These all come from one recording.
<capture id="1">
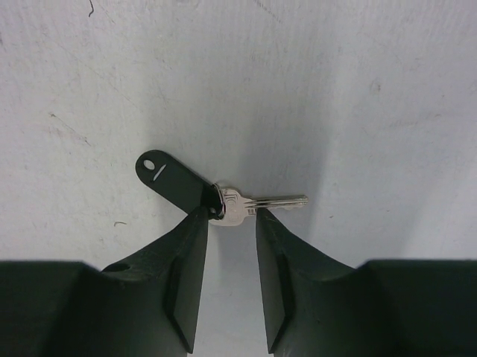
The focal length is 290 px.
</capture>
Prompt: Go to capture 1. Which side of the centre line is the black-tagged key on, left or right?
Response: Left

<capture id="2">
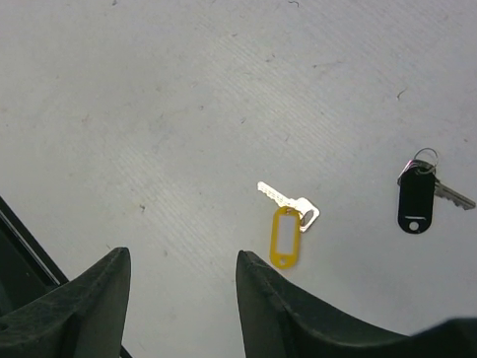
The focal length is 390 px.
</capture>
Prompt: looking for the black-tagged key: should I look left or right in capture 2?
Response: Right

